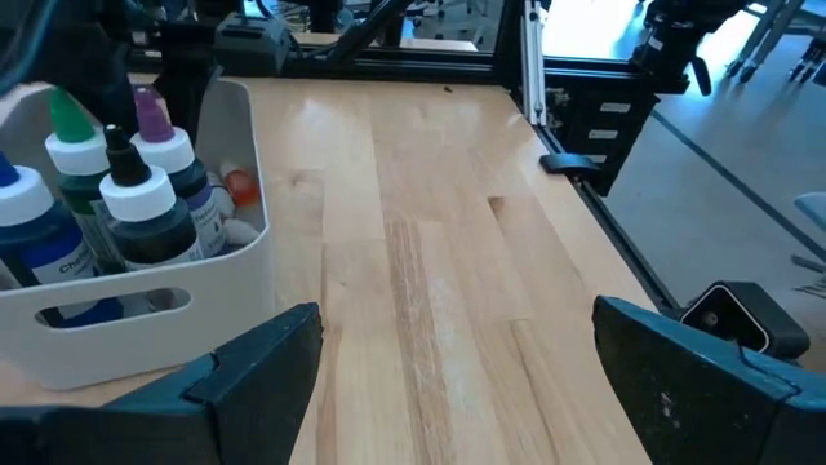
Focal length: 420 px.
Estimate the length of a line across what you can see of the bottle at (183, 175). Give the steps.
True size ~ 9.5 cm
Endpoints: (135, 101), (225, 240)
Size in the image = sqrt((225 - 135)**2 + (240 - 101)**2) = 166 px
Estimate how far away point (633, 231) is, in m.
1.74
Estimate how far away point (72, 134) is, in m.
0.20
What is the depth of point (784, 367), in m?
0.07
